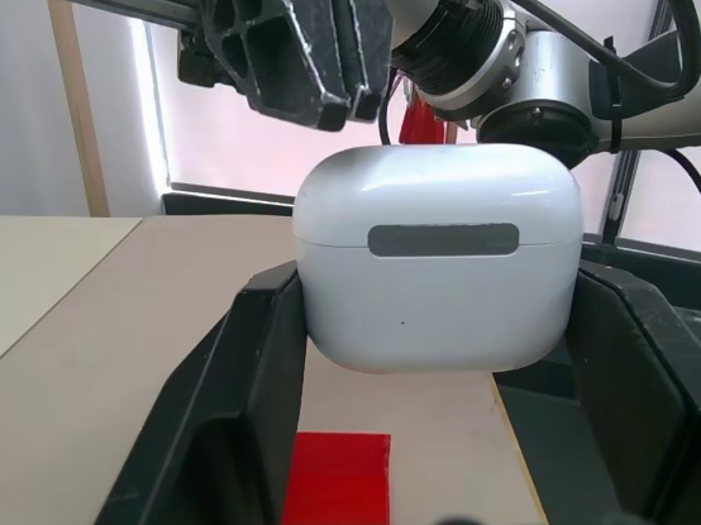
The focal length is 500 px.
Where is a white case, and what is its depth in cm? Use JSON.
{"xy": [423, 278], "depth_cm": 8.5}
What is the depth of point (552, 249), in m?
0.084
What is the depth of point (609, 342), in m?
0.079
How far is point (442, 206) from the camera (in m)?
0.081
